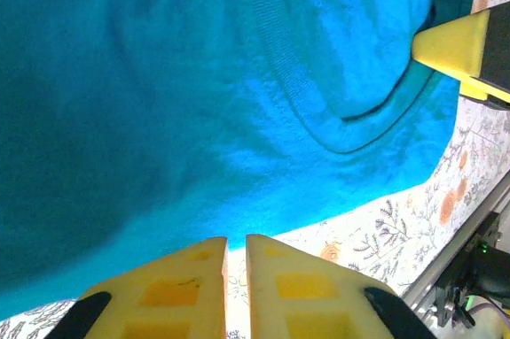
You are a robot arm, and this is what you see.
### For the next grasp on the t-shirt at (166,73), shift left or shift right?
Left

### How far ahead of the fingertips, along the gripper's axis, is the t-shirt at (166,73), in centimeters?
~4.3 centimeters

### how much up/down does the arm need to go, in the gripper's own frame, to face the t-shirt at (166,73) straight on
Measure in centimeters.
Up 3.7 centimeters

